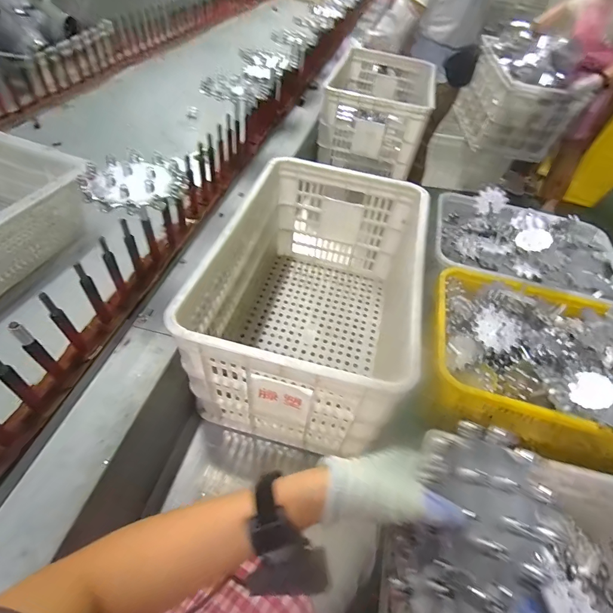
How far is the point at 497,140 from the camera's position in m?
2.021

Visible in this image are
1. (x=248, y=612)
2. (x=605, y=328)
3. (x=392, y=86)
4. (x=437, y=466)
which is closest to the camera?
(x=437, y=466)

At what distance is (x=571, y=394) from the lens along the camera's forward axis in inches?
42.68

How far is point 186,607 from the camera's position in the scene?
447mm

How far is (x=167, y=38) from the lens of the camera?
1.509 meters

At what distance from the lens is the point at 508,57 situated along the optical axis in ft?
6.328

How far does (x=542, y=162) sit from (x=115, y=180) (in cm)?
254.7

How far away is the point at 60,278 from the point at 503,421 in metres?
1.337

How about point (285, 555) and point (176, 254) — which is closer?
point (285, 555)

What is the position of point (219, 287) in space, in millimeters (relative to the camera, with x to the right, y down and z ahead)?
(-157, -34, 649)

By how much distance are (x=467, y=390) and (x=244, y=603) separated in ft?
2.834

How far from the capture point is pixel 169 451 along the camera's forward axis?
24.72 inches

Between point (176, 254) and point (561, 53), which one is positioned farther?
point (561, 53)

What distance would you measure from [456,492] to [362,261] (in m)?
0.676

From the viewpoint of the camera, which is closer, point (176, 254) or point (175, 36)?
point (176, 254)

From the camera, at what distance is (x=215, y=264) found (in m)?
0.597

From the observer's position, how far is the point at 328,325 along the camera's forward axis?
0.852m

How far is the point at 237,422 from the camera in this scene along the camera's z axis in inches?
26.92

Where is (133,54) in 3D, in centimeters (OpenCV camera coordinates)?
(-65.2, -94.9, 135.6)

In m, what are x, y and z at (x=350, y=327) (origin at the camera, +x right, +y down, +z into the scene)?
(0.104, 0.050, 0.852)

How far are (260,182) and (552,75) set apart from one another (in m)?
1.845

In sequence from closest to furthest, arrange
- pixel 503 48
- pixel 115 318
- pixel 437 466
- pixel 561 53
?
pixel 437 466, pixel 115 318, pixel 561 53, pixel 503 48

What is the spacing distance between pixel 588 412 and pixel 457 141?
1.633 m
